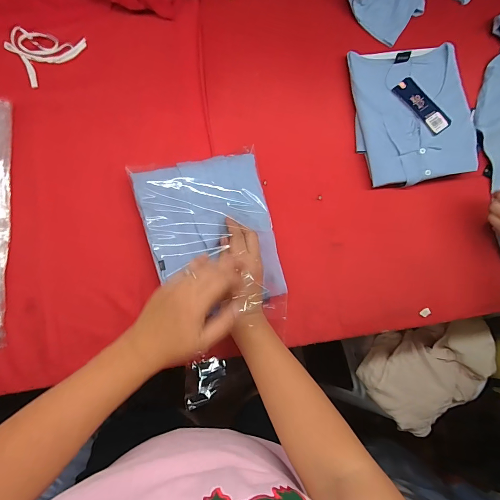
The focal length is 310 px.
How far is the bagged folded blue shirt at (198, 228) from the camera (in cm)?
50.0
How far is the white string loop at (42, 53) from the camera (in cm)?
52.8
